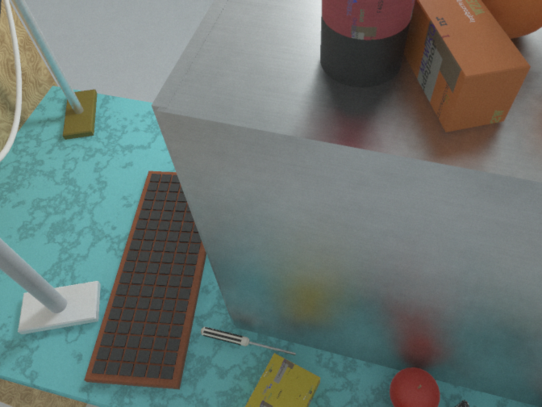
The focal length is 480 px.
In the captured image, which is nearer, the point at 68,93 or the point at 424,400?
the point at 424,400

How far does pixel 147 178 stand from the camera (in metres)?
0.843

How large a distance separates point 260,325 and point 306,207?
1.074ft

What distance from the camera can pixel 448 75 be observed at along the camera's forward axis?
0.287 meters

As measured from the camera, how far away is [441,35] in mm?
289

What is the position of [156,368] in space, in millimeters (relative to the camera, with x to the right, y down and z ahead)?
(-154, 224, 656)

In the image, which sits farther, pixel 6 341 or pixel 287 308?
pixel 6 341

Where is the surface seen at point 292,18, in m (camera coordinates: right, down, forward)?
(0.017, -0.148, 0.383)

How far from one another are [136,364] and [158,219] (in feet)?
0.766

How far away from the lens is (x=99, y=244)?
2.596 ft

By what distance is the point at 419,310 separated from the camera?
475 millimetres

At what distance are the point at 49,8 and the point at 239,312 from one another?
2465mm

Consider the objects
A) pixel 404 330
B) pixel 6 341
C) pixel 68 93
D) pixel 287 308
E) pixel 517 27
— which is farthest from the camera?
pixel 68 93

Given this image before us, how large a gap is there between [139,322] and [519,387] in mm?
512

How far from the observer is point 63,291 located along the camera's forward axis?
2.402ft

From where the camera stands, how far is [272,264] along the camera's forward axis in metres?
0.485

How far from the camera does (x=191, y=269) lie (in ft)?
2.415

